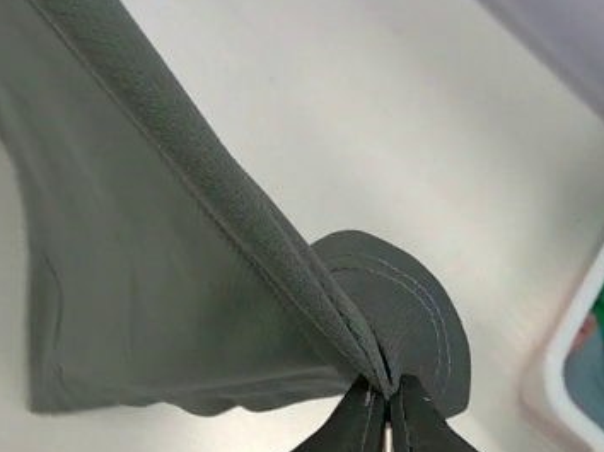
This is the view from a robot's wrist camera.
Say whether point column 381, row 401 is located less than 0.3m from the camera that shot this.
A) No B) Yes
B) Yes
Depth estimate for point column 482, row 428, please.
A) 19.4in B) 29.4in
A) 19.4in
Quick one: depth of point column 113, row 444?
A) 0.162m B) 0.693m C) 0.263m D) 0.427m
D) 0.427m
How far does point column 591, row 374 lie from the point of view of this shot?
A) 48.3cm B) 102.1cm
A) 48.3cm
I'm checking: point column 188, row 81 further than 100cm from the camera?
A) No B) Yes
A) No
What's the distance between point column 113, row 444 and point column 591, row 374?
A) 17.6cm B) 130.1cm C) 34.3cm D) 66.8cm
C) 34.3cm
